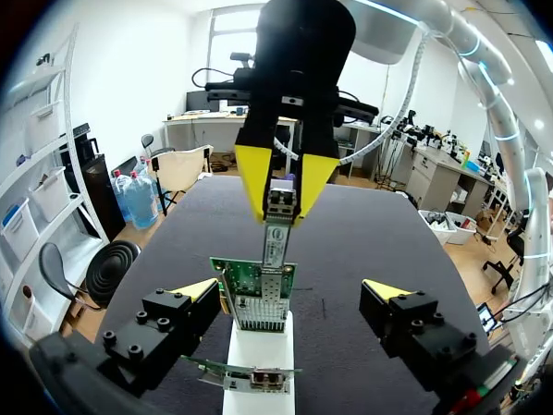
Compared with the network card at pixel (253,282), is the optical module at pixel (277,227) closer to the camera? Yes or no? yes
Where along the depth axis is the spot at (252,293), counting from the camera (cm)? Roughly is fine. about 16 cm
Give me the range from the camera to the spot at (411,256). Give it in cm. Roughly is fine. about 33 cm
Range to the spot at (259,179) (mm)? about 127 mm
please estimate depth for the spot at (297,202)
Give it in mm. about 126 mm
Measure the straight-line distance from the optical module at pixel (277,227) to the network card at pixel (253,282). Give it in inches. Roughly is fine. about 2 in
